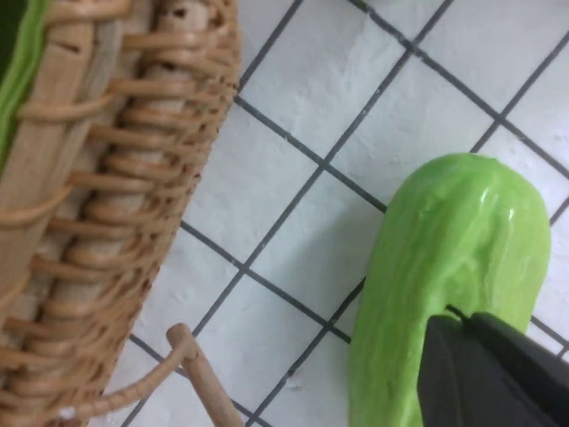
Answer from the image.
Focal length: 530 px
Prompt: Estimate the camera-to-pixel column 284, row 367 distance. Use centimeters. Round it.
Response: Approx. 21 cm

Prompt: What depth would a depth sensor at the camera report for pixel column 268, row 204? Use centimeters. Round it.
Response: Approx. 19 cm

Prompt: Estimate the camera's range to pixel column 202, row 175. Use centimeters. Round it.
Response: Approx. 19 cm

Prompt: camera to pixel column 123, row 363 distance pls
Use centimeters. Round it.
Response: Approx. 20 cm

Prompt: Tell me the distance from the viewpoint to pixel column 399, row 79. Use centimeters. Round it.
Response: Approx. 19 cm

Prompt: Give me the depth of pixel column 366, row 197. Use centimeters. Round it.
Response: Approx. 20 cm

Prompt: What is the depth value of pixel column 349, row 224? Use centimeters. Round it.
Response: Approx. 20 cm

